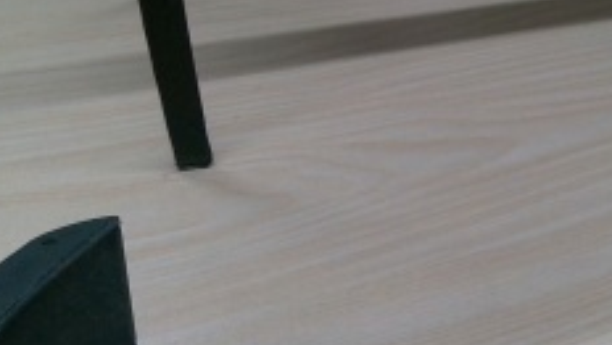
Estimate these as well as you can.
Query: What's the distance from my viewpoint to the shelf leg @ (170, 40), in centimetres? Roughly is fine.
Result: The depth is 21 centimetres.
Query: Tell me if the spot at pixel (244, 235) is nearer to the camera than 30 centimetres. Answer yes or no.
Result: yes
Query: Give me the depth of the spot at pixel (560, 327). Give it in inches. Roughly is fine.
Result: Somewhere near 6 inches.
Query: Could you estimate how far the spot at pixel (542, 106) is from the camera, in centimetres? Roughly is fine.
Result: That's 26 centimetres.
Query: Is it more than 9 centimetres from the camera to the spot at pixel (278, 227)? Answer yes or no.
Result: yes
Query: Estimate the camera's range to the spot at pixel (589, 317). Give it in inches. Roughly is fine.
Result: Estimated at 6 inches.
